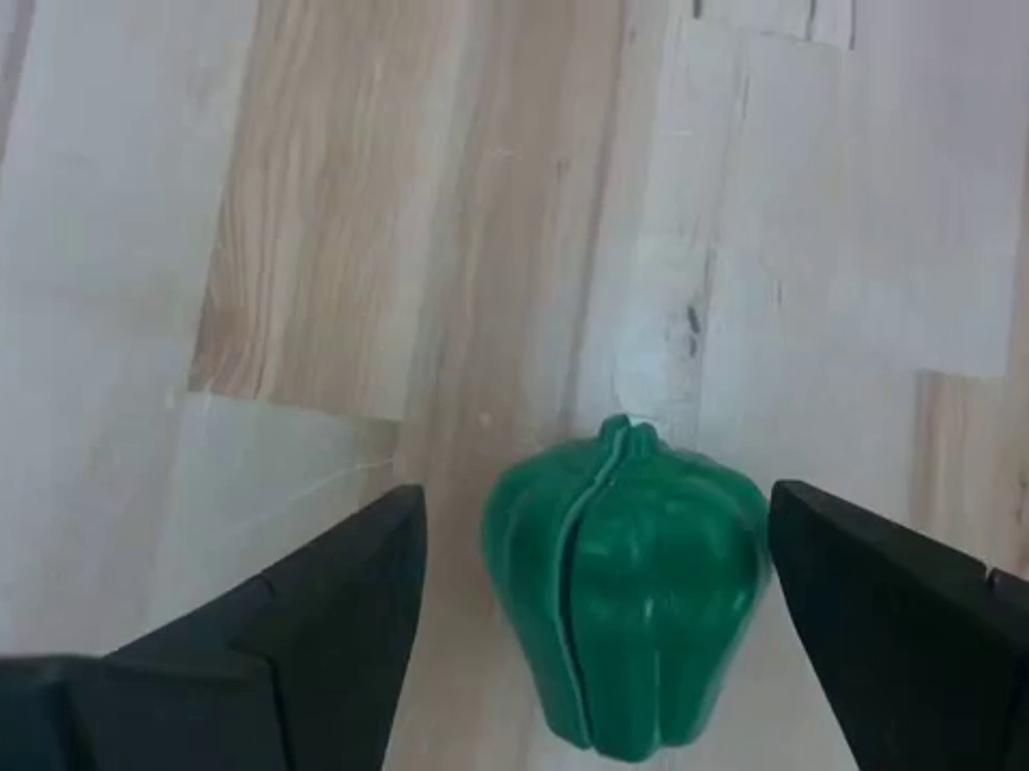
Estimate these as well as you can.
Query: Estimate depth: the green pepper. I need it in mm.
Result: 108 mm.
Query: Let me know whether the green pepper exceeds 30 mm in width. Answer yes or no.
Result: Yes
